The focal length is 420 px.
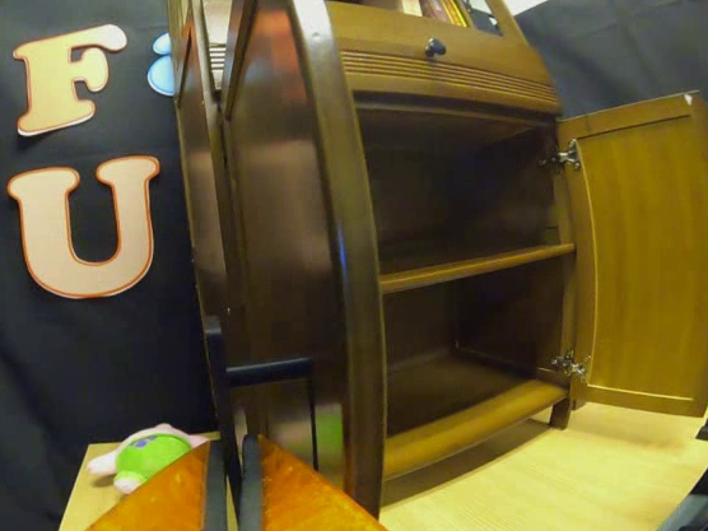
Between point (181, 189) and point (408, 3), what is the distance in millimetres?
641

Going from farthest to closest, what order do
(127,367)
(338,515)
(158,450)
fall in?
(127,367) > (158,450) > (338,515)

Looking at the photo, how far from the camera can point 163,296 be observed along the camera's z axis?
30.11 inches

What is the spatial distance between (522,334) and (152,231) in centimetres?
77.9

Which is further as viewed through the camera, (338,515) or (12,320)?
(12,320)

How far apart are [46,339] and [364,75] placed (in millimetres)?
813

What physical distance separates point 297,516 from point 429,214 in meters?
0.817

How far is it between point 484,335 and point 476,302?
0.083m

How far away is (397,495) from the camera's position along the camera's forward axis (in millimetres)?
508

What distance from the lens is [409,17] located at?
0.456 metres

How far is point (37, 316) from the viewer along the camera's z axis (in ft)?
2.113

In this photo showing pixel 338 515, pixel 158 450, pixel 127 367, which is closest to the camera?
pixel 338 515

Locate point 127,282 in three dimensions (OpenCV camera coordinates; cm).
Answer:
(-44.8, 4.0, 72.3)

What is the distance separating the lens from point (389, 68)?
1.397 ft

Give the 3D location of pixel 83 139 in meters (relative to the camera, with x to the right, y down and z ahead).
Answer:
(-0.530, -0.299, 0.653)

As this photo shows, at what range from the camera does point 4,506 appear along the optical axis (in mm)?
466

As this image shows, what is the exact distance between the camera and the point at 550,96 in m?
0.578

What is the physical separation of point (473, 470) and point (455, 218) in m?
0.575

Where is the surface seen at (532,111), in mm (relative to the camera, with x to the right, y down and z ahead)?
(297, -257, 552)

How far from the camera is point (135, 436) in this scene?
58.2 centimetres

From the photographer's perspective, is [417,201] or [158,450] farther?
[417,201]

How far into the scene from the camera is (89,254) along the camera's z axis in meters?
0.680
